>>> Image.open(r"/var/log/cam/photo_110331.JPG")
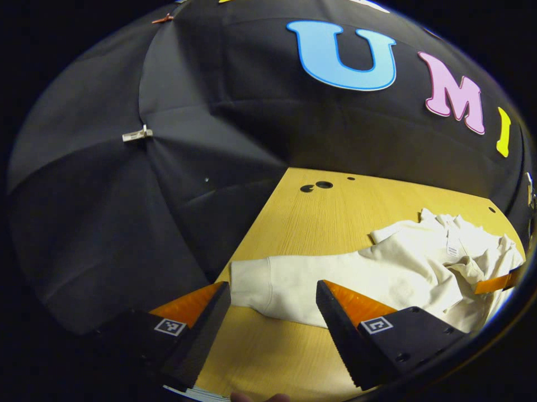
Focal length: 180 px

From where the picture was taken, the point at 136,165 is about 41.8 centimeters away.
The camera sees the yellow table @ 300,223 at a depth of 36.7 centimeters.
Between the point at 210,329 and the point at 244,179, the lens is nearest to the point at 210,329.
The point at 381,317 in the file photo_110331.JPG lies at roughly 6.1 centimeters from the camera.
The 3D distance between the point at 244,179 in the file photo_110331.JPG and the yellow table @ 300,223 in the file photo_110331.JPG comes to 35.9 centimeters.
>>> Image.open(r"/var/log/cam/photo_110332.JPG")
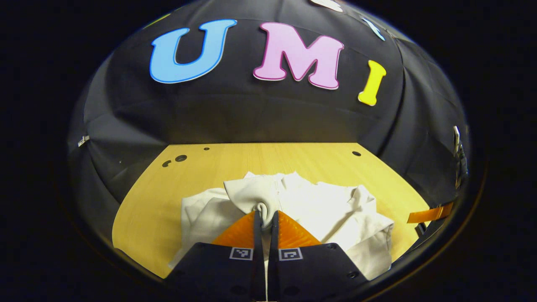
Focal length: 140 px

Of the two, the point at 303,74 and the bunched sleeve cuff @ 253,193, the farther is the point at 303,74.
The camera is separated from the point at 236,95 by 43.7 centimeters.
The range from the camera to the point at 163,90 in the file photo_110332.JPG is 34.3 centimeters.
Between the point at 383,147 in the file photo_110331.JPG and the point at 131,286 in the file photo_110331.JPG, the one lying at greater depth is the point at 383,147 in the file photo_110331.JPG.
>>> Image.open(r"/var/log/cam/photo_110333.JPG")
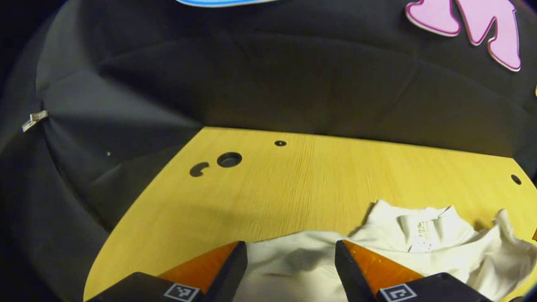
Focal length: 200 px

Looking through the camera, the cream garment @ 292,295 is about 16.2 centimeters away.
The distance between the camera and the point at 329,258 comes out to 20.3 centimeters.
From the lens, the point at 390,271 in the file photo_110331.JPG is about 21.7 centimeters away.
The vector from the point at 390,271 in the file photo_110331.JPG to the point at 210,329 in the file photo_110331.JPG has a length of 27.2 centimeters.
